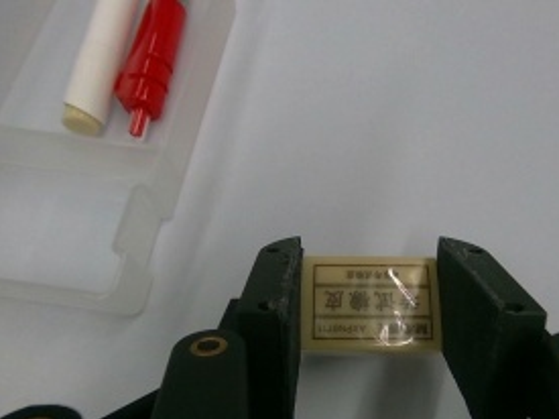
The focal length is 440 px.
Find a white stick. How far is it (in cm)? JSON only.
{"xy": [98, 62], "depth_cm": 14.0}
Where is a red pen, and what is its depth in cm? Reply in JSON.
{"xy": [149, 62], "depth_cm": 14.1}
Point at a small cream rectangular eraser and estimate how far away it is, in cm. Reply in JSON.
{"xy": [368, 302], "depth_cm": 9.4}
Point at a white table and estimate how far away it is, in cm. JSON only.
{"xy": [529, 153], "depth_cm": 14.0}
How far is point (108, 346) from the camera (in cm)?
11.9
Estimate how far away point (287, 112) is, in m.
0.147
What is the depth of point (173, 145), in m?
0.141
